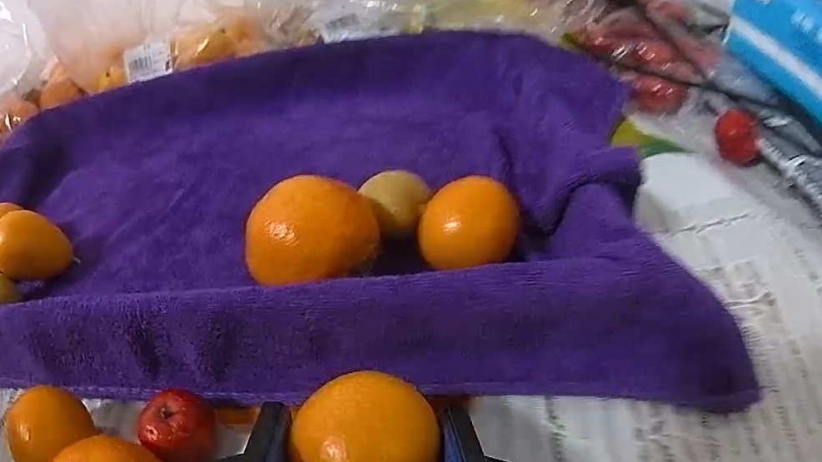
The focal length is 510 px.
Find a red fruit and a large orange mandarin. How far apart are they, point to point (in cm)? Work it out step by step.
Red fruit: at (176, 425), depth ≈ 13.4 cm
Large orange mandarin: at (310, 230), depth ≈ 15.3 cm
Offset across the image ≈ 6.7 cm
Depth offset = 15.3 − 13.4 = 1.9 cm
Total distance = √(offset across the image² + depth offset²) = √(6.7² + 1.9²) = 7.0 cm
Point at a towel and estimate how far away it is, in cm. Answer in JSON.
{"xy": [152, 173], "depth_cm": 26.8}
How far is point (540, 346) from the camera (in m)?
0.132
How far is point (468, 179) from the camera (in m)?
0.167
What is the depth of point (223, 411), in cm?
15.6
